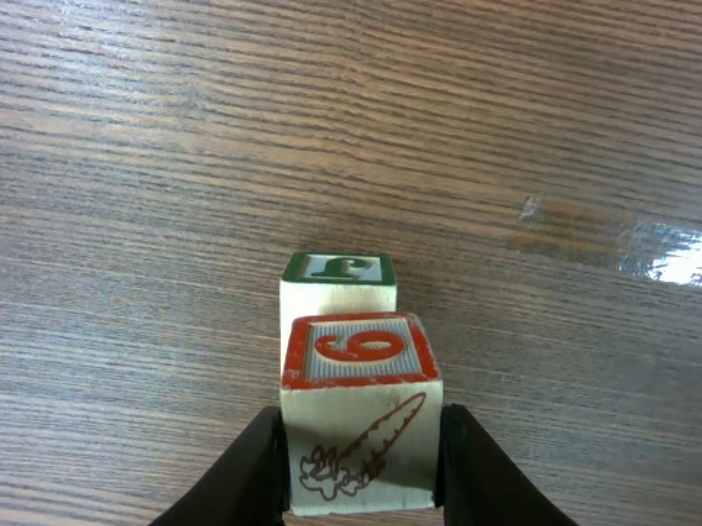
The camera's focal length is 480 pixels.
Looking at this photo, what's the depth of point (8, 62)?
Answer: about 5.3 in
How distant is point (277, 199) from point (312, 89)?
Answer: about 1.3 in
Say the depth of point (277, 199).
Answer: about 5.7 in
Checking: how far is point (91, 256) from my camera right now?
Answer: about 5.9 in
